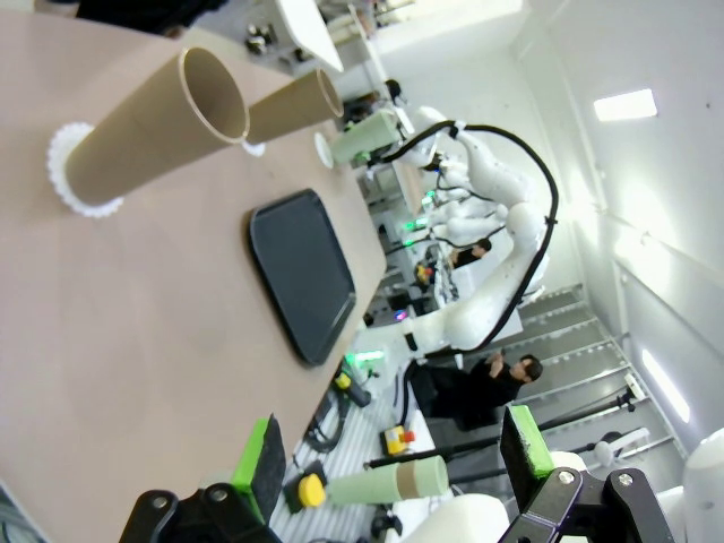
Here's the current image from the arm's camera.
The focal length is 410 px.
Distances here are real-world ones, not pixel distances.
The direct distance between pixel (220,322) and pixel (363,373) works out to 29.9 in.
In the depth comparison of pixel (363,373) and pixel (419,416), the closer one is pixel (363,373).
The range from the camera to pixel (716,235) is 74.4 in.
